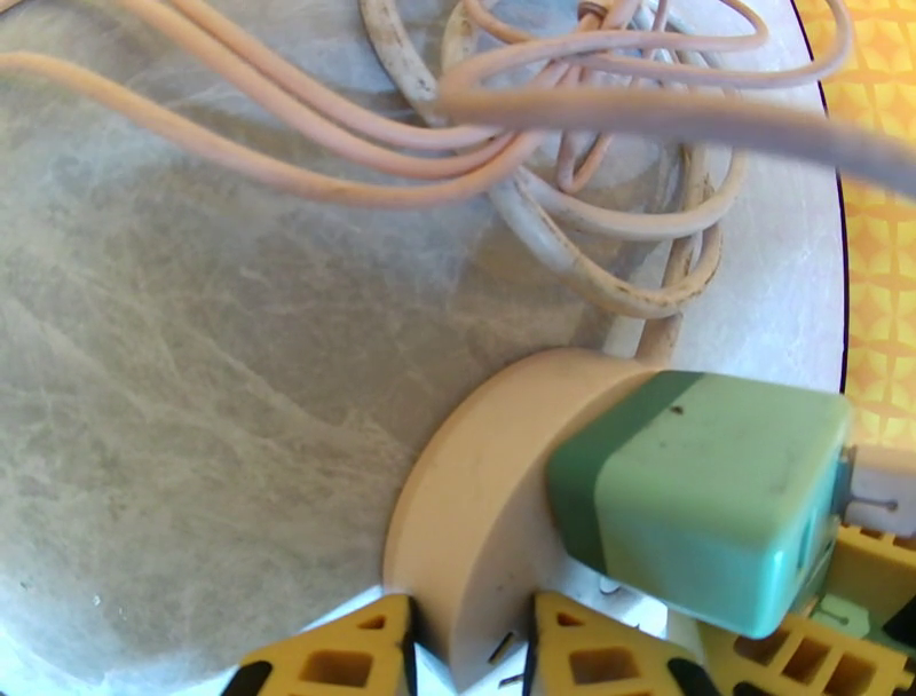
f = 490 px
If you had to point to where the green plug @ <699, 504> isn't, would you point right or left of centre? left
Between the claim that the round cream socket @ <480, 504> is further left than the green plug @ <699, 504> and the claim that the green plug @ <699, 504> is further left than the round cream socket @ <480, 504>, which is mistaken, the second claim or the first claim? the second claim
